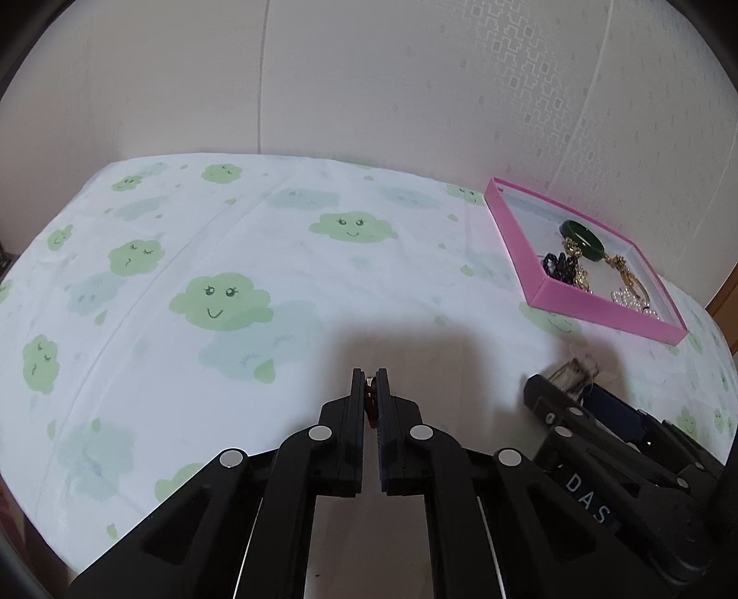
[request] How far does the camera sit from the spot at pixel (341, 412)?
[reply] around 0.088 m
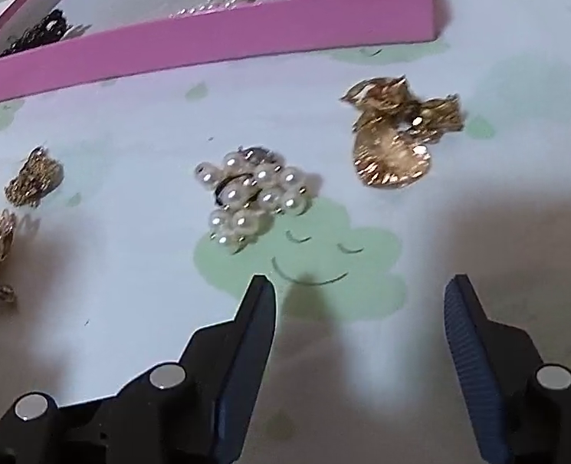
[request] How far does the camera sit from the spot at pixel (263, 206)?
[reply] around 0.159 m
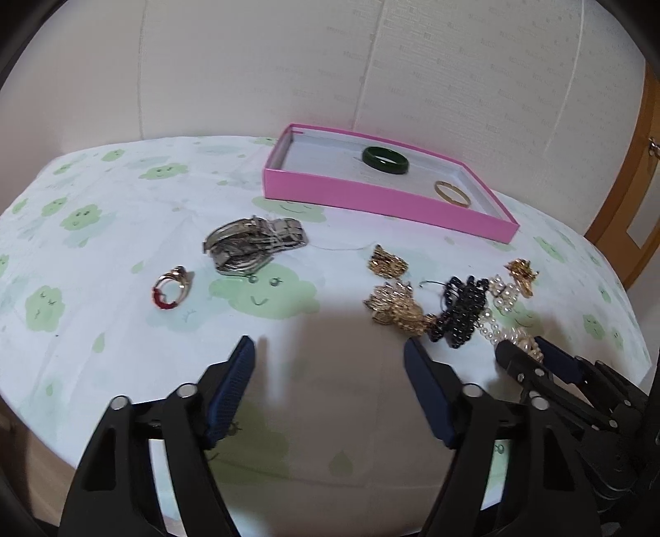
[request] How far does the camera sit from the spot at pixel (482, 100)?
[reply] around 0.290 m
